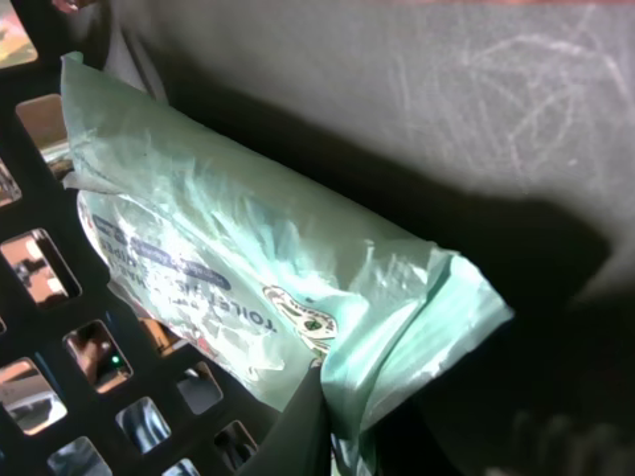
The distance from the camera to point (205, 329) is 112 millimeters.
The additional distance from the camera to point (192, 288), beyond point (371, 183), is 32 millimeters.
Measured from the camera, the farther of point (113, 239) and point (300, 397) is point (113, 239).
